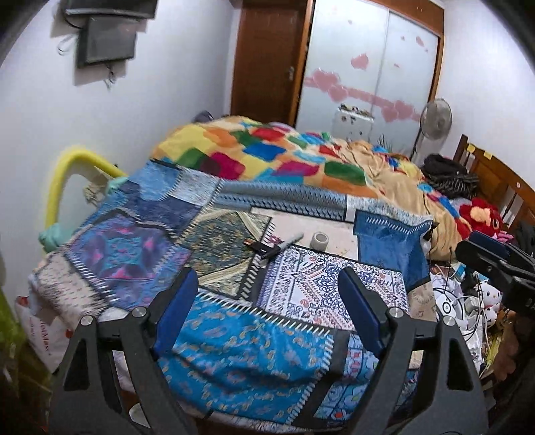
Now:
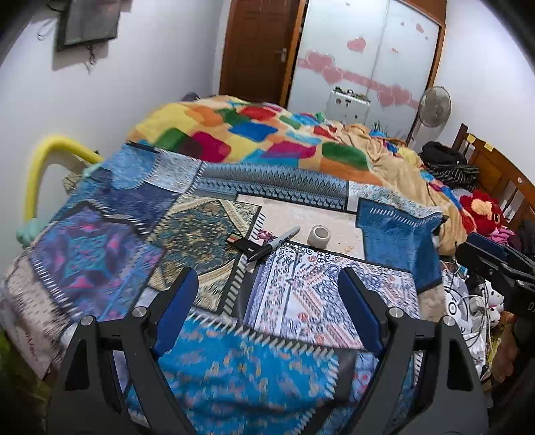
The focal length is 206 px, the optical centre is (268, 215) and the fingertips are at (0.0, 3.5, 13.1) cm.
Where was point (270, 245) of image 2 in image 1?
[279, 247]
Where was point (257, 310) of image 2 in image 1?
[268, 296]
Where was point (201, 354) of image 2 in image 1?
[222, 329]
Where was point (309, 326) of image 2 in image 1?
[309, 310]
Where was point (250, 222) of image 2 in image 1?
[262, 229]
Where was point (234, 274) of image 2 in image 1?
[250, 269]
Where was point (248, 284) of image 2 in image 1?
[261, 277]
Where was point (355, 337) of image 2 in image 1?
[348, 321]
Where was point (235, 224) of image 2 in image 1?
[250, 230]
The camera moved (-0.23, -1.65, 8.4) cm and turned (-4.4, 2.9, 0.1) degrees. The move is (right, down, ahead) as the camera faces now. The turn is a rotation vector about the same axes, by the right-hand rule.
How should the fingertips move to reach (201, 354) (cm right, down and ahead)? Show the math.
Match in image 1: (222, 329)
Lens distortion: too large to triangulate
Depth ≈ 20.0 cm
Right of the camera ≈ -8.1 cm
Down from the camera ≈ 16.9 cm
Offset = (right, down, depth) - fingertips = (-8.1, 16.9, 20.0) - (0.0, 3.5, 13.1) = (-8.1, 13.4, 6.9) cm
Would closing now pinch that exact spot? no
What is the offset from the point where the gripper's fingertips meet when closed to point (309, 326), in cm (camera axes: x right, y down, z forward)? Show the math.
Match in image 1: (309, 310)
Lens distortion: too large to triangulate
Depth ≈ 24.9 cm
Right of the camera ≈ 5.7 cm
Down from the camera ≈ 15.2 cm
Offset = (right, down, depth) - fingertips = (5.7, 15.2, 24.9) - (0.0, 3.5, 13.1) = (5.7, 11.7, 11.8) cm
Would closing now pinch that exact spot? no
